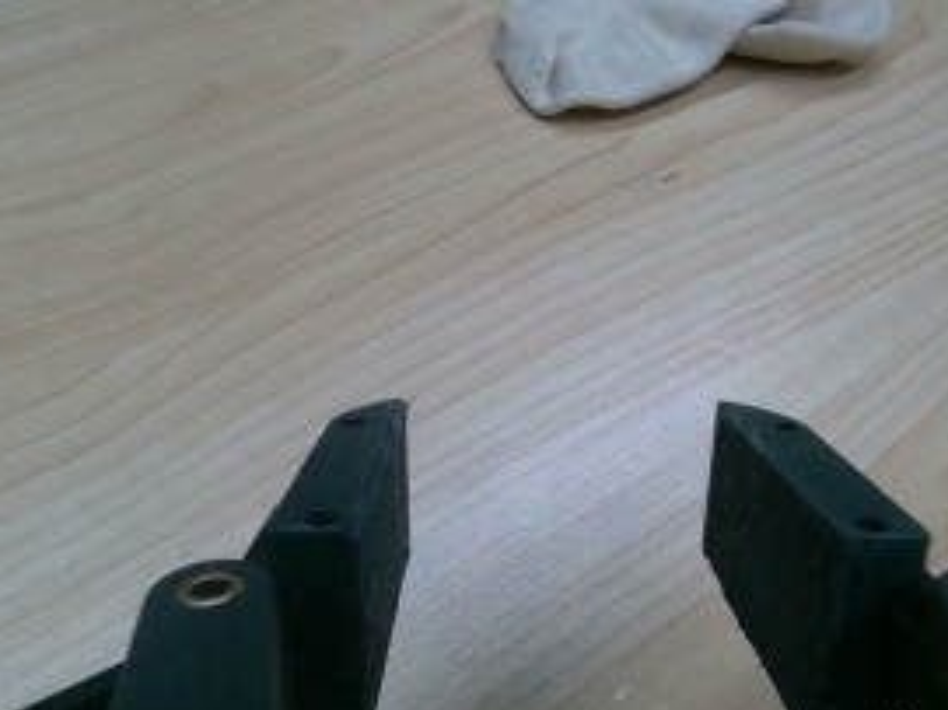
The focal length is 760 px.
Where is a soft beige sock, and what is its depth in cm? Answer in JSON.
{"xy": [592, 54], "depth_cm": 23.3}
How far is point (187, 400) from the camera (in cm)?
17.0
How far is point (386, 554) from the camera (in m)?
0.089
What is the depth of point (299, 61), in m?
0.250
